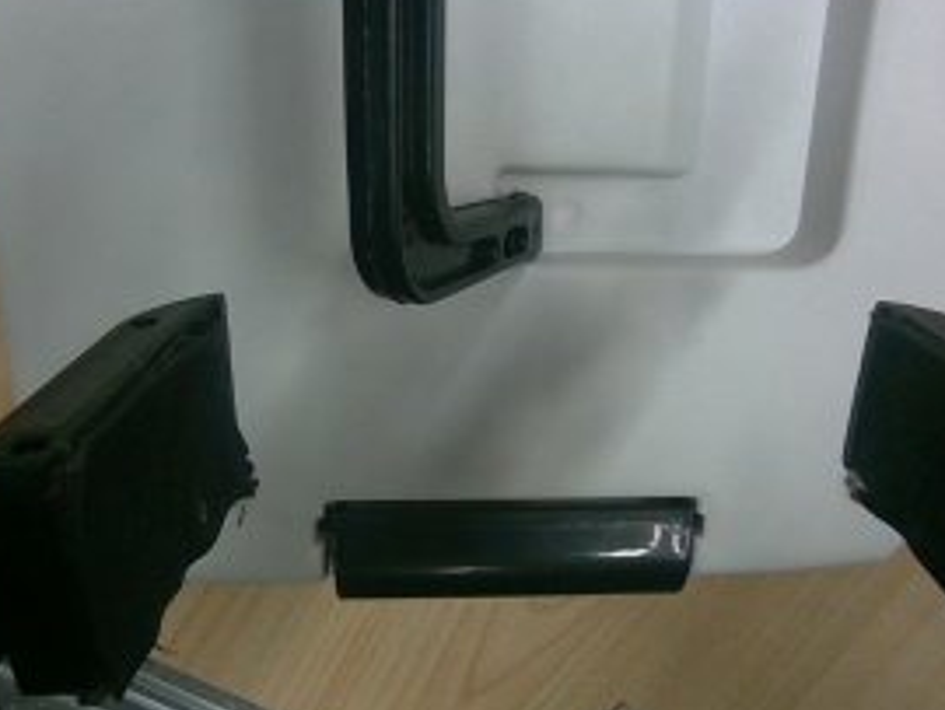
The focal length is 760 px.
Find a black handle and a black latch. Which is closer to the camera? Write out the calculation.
Black handle: at (407, 120), depth ≈ 8.4 cm
Black latch: at (512, 543), depth ≈ 14.0 cm
Depths: 8.4 < 14.0
Closer to the camera: black handle
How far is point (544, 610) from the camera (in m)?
0.173
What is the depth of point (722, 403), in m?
0.138
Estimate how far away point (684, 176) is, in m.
0.130
